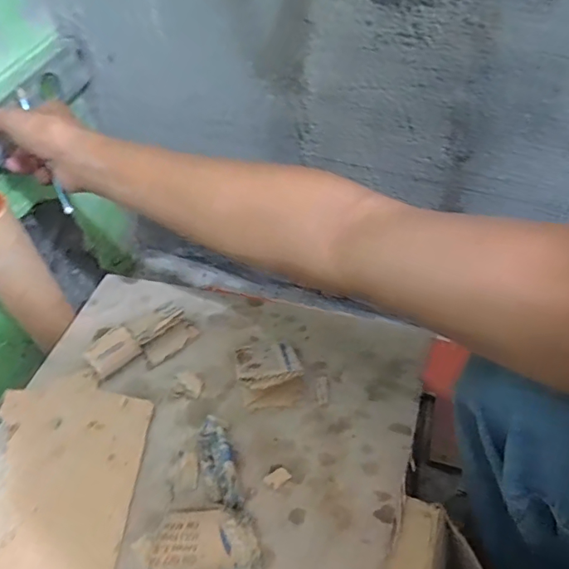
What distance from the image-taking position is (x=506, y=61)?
1.390 feet

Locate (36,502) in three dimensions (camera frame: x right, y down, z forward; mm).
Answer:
(-196, 172, 376)

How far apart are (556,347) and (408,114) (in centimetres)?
32.5

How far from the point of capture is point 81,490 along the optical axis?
38.1 cm

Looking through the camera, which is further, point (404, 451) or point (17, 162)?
point (17, 162)

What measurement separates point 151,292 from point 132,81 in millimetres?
259

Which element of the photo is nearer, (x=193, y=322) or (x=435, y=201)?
(x=193, y=322)

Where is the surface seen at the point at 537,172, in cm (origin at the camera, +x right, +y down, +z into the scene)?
(26.2, -11.6, 49.3)

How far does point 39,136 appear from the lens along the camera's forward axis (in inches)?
16.73

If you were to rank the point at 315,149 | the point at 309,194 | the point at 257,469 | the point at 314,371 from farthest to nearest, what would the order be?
the point at 315,149, the point at 314,371, the point at 257,469, the point at 309,194

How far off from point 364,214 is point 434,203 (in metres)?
0.279

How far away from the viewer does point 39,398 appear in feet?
1.449

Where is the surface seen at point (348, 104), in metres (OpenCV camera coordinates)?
(0.068, -0.192, 0.507)

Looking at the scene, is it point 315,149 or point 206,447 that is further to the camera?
point 315,149

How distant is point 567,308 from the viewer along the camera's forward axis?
0.780ft

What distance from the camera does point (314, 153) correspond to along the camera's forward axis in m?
0.568

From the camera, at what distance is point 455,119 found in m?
0.480

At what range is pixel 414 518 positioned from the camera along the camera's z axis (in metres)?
0.366

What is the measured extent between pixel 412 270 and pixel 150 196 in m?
0.232

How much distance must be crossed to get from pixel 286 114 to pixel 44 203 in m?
0.334

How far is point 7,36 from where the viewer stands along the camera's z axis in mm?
481

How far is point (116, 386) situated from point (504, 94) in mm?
457

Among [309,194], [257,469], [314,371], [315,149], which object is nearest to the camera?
[309,194]
